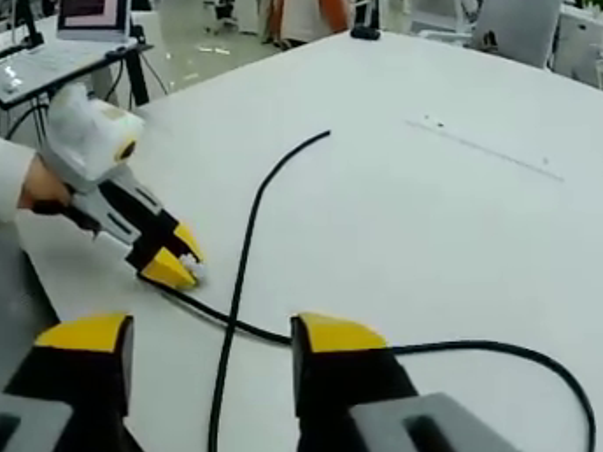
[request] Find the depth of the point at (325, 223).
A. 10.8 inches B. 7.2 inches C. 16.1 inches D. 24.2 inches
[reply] C
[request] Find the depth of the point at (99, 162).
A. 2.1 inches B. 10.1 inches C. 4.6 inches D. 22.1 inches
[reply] B
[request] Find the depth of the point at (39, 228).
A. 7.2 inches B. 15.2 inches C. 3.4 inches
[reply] B
